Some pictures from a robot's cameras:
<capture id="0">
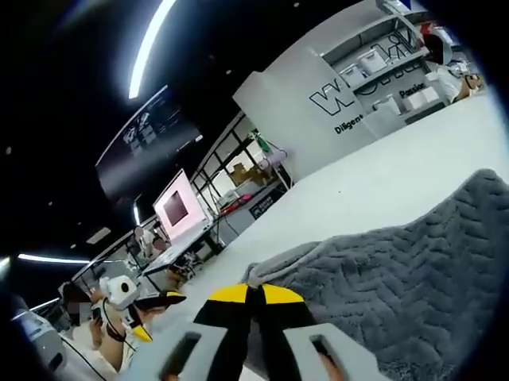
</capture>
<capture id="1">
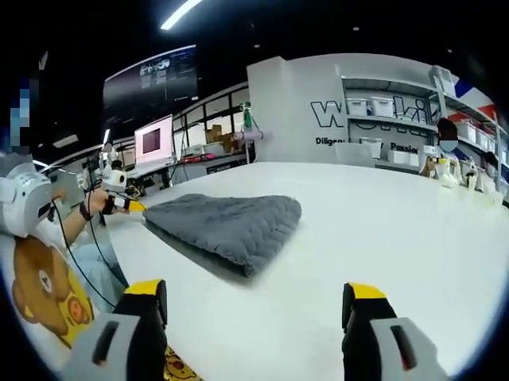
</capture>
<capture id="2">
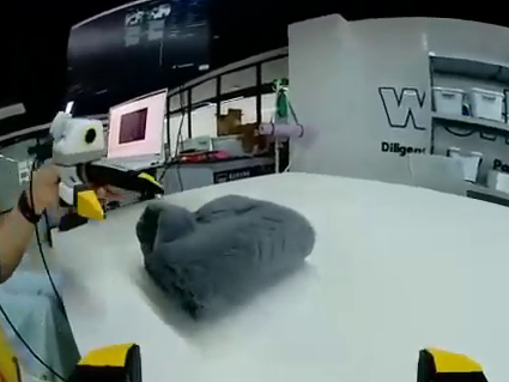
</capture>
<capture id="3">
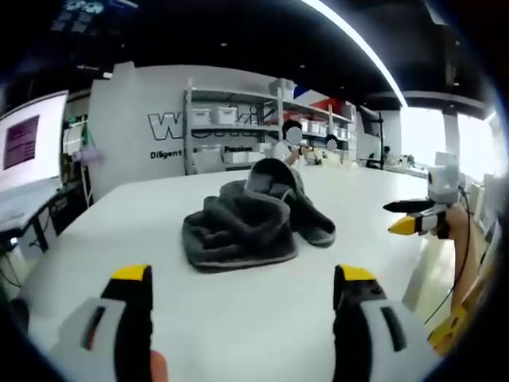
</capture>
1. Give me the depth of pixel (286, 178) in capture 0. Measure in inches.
about 111.1 in
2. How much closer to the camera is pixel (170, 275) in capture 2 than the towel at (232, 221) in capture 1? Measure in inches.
1.4 in
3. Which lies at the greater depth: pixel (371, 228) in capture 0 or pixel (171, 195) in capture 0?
pixel (171, 195) in capture 0
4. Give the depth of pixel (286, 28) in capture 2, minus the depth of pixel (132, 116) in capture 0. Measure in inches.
98.8 in
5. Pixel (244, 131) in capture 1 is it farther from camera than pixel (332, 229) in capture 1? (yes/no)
yes
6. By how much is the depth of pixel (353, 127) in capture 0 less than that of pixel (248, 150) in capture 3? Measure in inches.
43.2 in
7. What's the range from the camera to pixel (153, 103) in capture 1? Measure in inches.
about 24.4 in
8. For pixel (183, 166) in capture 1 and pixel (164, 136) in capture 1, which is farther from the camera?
pixel (183, 166) in capture 1
